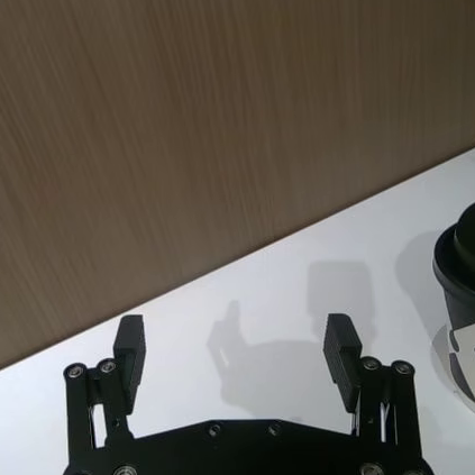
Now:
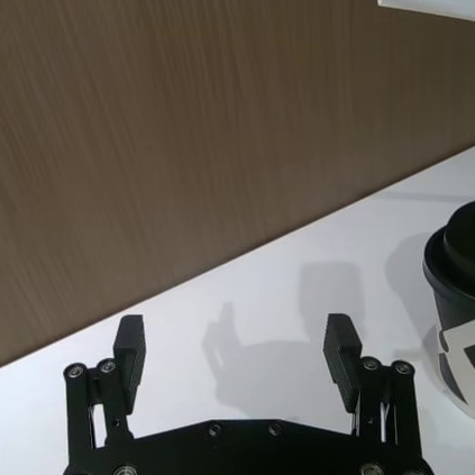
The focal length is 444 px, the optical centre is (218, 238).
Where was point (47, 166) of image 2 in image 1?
[53, 165]
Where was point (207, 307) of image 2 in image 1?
[214, 306]
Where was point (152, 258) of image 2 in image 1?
[158, 257]
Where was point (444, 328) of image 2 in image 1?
[454, 327]
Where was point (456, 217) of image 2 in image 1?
[467, 214]
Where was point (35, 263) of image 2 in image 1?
[42, 262]
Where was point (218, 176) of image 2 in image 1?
[225, 175]
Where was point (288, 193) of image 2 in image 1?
[295, 191]
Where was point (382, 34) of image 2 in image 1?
[391, 29]
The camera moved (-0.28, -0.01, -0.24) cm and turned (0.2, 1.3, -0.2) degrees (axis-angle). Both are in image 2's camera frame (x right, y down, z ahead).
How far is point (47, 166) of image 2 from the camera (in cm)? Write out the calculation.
Match in image 1: (53, 165)
Lens distortion: small
With the camera's turn undone = (53, 165) rotated by (-0.2, -1.3, 0.2) degrees = (42, 165)
Parallax in x = 42 − 47 = -5 px, too small to triangulate
Depth ≈ 33.2 cm
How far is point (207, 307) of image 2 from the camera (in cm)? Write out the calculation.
Match in image 1: (214, 306)
Lens distortion: small
With the camera's turn undone = (214, 306) rotated by (-0.2, -1.3, 0.2) degrees = (204, 308)
Parallax in x = 204 − 207 = -3 px, too small to triangulate
Depth ≈ 38.6 cm
